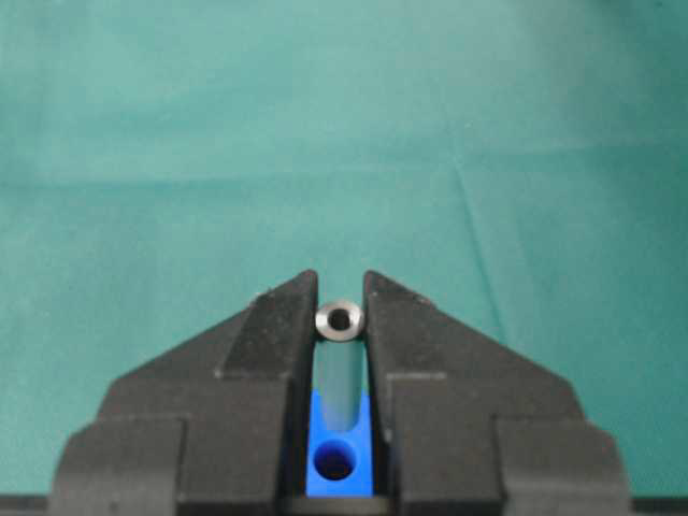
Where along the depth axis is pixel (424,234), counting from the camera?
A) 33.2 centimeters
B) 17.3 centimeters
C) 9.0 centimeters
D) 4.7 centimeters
A)
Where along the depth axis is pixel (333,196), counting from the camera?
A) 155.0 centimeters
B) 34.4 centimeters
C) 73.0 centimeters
B)
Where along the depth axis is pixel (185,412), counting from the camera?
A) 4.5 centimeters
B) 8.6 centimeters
B)
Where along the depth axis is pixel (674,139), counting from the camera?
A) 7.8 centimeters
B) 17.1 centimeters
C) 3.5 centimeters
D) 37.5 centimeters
D)
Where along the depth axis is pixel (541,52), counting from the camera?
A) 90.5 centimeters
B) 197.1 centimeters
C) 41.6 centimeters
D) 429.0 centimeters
C)
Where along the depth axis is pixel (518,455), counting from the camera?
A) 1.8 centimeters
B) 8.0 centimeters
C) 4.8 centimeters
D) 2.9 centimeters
B)
